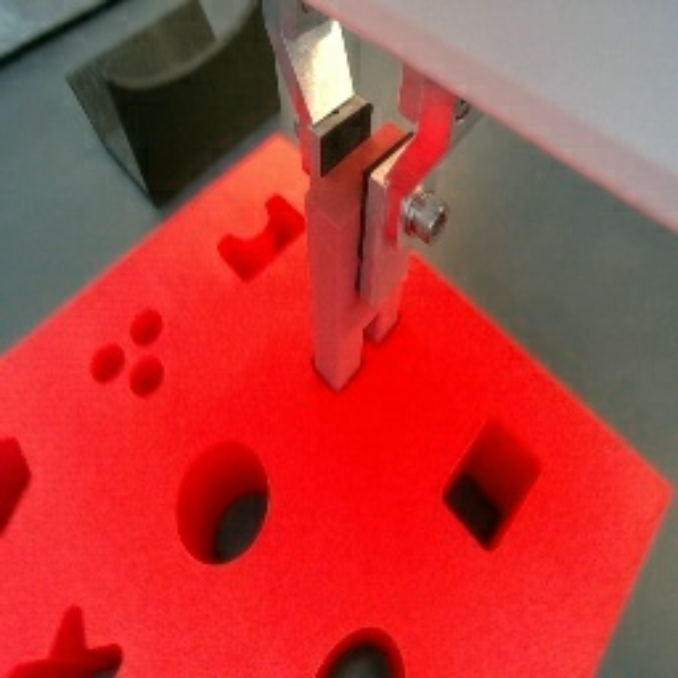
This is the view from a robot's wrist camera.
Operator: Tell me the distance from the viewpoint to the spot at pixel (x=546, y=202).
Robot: It's 283 mm away.
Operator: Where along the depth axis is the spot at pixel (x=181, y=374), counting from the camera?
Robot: 179 mm, roughly.
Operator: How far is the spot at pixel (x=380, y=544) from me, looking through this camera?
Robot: It's roughly 147 mm from the lens.
